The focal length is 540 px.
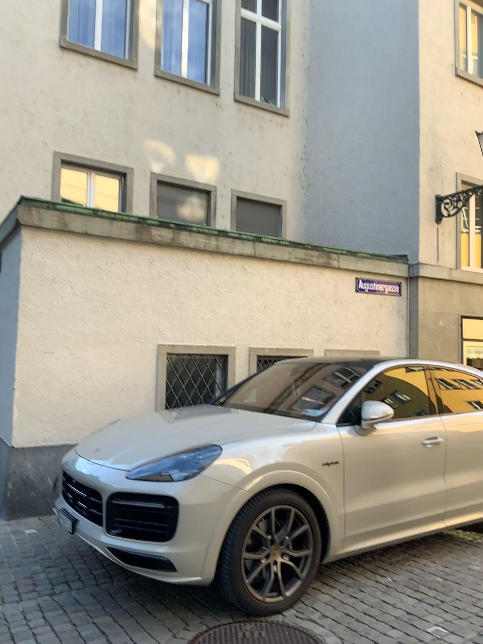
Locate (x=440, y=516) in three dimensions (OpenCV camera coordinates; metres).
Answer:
(1.56, 1.57, 4.18)

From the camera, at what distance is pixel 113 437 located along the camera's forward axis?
153 inches

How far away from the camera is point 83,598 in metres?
3.54

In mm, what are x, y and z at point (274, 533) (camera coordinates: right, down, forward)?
(213, 1380, 3383)

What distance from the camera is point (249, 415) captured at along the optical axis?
3980 mm

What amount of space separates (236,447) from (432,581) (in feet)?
5.70

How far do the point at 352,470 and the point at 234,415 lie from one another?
928 millimetres

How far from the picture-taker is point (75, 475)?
3.60 m

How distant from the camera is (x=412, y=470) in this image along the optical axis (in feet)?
13.3

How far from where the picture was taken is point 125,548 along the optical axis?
312 centimetres

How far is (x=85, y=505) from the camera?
3488 mm

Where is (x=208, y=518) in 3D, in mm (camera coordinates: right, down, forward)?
(-182, 1168, 3076)

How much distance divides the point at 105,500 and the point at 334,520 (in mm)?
1530

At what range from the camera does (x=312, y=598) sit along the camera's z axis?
349cm

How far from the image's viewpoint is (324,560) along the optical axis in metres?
3.60
